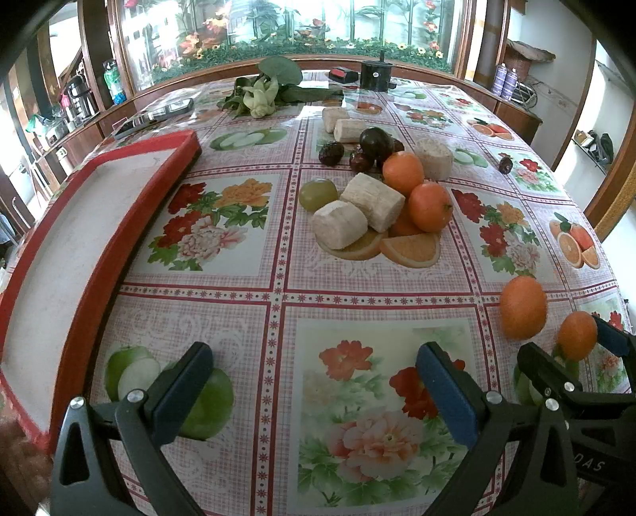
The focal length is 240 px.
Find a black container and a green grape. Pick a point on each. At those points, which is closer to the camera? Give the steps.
Black container: pixel (376, 76), depth: about 32.9 cm
Green grape: pixel (318, 193), depth: about 14.9 cm
Compare the depths: 14.9 < 32.9
Answer: green grape
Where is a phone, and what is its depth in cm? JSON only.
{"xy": [155, 114], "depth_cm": 31.7}
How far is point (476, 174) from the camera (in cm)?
20.0
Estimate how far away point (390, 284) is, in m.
0.133
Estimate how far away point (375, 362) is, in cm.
11.0
